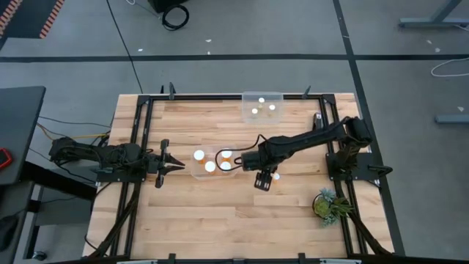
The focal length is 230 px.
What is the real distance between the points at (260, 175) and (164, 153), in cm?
37.1
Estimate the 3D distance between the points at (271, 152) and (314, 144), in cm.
12.8
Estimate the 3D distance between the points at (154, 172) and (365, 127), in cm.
69.3
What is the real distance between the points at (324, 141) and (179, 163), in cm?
52.1
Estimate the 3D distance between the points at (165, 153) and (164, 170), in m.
0.06
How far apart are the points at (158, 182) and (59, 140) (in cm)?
42.6
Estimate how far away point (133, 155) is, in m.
0.79
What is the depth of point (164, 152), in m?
0.88
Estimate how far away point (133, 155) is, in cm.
78.5
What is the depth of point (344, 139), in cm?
66.5
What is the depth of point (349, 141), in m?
0.66
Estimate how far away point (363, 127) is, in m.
0.68
